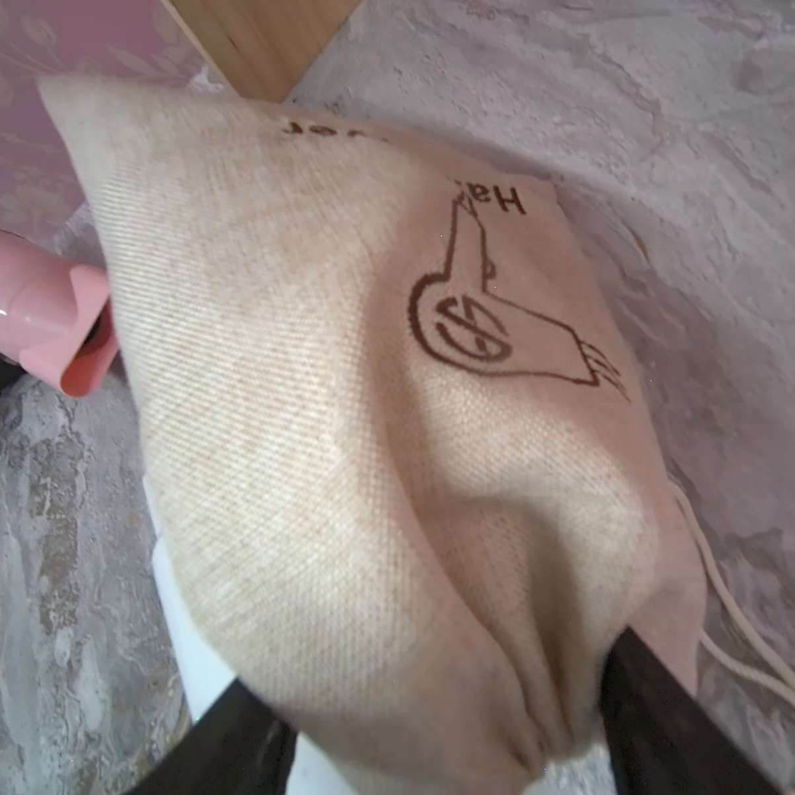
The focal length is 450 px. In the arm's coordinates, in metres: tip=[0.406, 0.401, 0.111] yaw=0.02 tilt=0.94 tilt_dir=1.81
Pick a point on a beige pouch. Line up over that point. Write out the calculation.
Beige pouch: pixel (358, 413)
Going straight down, the gripper lands at: (447, 644)
Gap right in the picture ~ -0.003 m
Gap up in the picture ~ 0.033 m
Picture right, in the arm's axes = (cos(yaw), sin(yaw)) = (cos(0.02), sin(0.02)) = (1.000, 0.020)
Picture up, in the arm's axes = (-sin(yaw), cos(yaw)) = (-0.020, 1.000)
Move = gap right * picture right + gap up * picture up = -0.003 * (1.000, 0.020) + 0.033 * (-0.020, 1.000) = (-0.004, 0.033) m
New position = tip + move = (0.406, 0.401) + (-0.004, 0.033) = (0.402, 0.434) m
Length of the move = sqrt((-0.004)**2 + 0.033**2) = 0.033 m
Already lined up (within 0.02 m)? 0.033 >= 0.02, so no
